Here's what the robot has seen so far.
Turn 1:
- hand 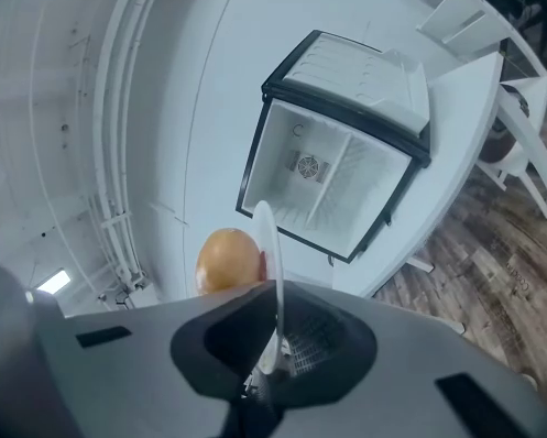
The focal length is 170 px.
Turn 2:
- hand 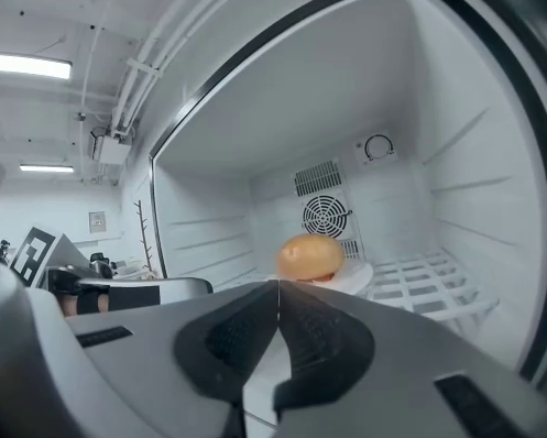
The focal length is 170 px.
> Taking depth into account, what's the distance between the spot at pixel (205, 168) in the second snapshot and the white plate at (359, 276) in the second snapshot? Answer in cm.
about 30.5 centimetres
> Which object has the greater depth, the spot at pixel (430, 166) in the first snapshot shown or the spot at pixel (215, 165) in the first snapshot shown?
the spot at pixel (215, 165) in the first snapshot shown
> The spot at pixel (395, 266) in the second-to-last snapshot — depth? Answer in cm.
about 36.4 centimetres
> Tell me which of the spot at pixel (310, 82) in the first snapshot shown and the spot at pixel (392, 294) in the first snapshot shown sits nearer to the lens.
the spot at pixel (310, 82) in the first snapshot shown
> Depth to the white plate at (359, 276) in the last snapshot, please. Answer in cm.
about 19.2 centimetres
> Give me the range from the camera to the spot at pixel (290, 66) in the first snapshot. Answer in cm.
about 34.6 centimetres
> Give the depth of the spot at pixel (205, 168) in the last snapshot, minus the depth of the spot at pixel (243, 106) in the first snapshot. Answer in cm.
-74.8 centimetres
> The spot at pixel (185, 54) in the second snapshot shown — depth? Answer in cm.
about 123.4 centimetres
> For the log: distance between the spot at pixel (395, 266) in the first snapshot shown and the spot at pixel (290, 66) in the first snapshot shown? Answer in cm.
about 61.1 centimetres
